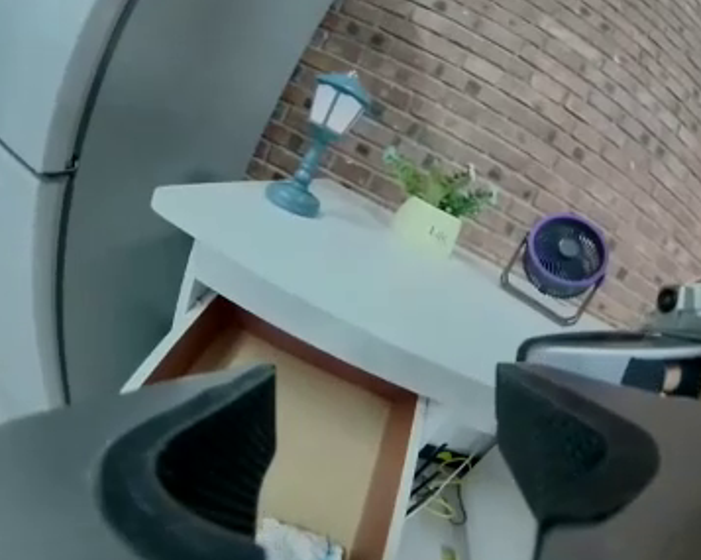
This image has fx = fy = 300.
Let me know the depth of the drawer located at (332, 435).
384 millimeters.
Say which is more distant from the camera: the grey fridge located at (156, 22) or the potted plant located at (432, 207).
The potted plant.
Give the depth of pixel (521, 177) relative to the camera.
679 millimeters.
Tell me how far it is between the grey fridge located at (156, 22) and the potted plant located at (432, 207).
481 millimeters.
camera distance: the small lamp located at (321, 140) less than pixel (216, 362)? Yes or no?
Yes.
Report the point-to-point distance between the small lamp located at (321, 140) and pixel (165, 130).
261 millimeters.
Is pixel (165, 130) nearer the camera than pixel (209, 417) is? Yes or no?
No.
